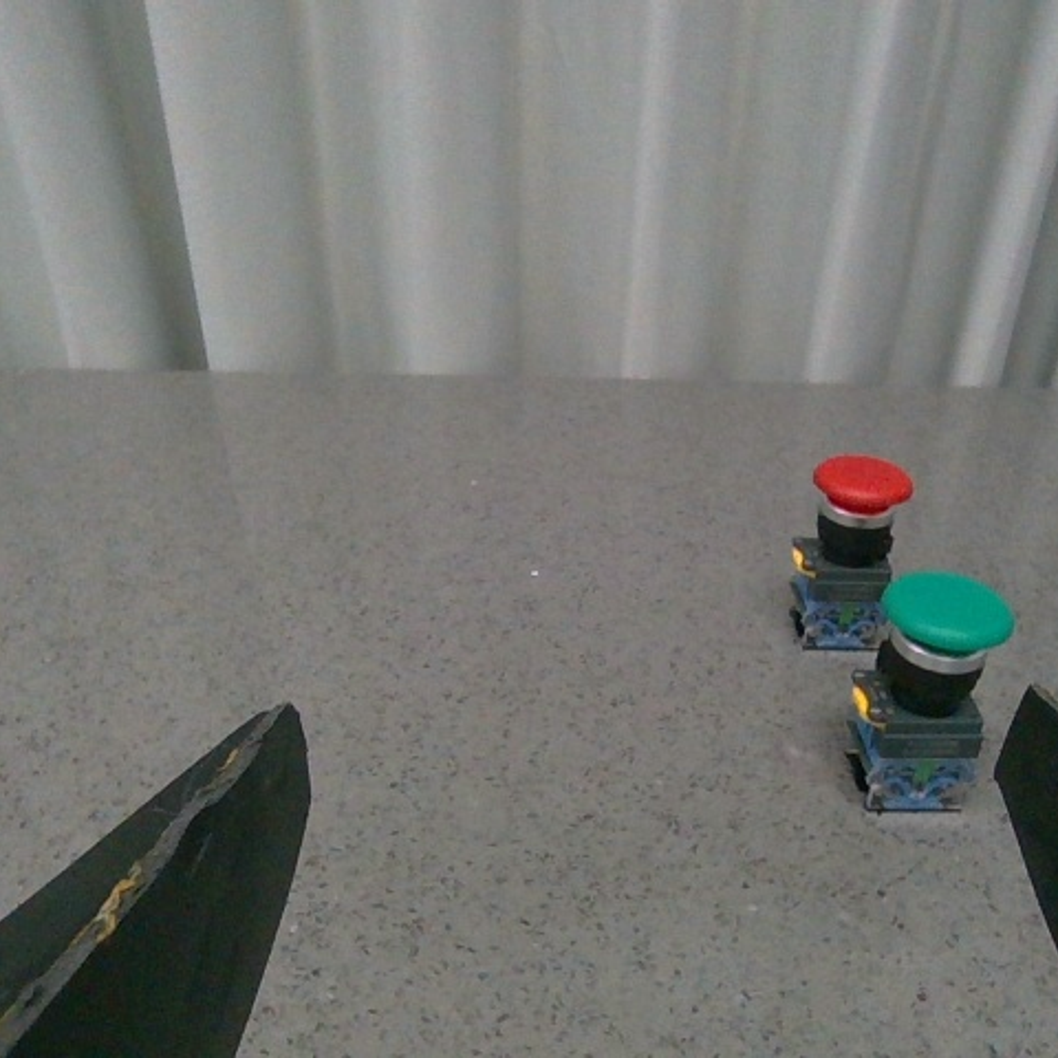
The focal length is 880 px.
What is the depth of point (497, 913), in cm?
25.5
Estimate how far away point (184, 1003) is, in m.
0.074
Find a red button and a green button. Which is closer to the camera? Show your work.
Red button: pixel (858, 483), depth ≈ 33.8 cm
Green button: pixel (946, 611), depth ≈ 26.1 cm
Comparison: 26.1 < 33.8
Closer: green button
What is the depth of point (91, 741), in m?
0.317
